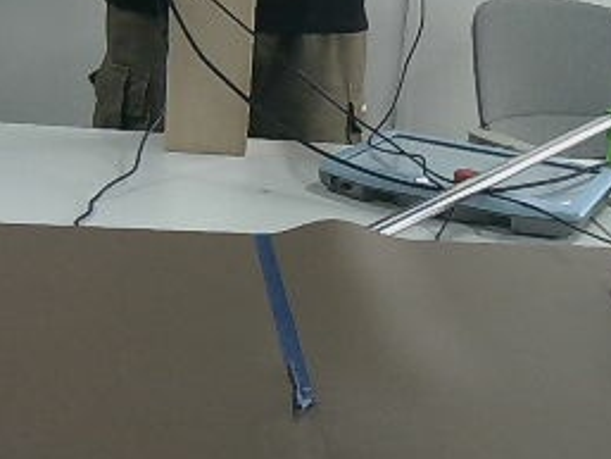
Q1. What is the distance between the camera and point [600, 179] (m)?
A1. 1.219 m

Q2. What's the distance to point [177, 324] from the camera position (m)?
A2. 0.575 m

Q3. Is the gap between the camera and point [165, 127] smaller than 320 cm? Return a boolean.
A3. True

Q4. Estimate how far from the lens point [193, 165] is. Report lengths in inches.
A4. 49.6 in

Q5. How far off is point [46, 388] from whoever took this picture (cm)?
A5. 50.0 cm

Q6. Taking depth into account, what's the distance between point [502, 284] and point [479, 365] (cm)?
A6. 12.7 cm

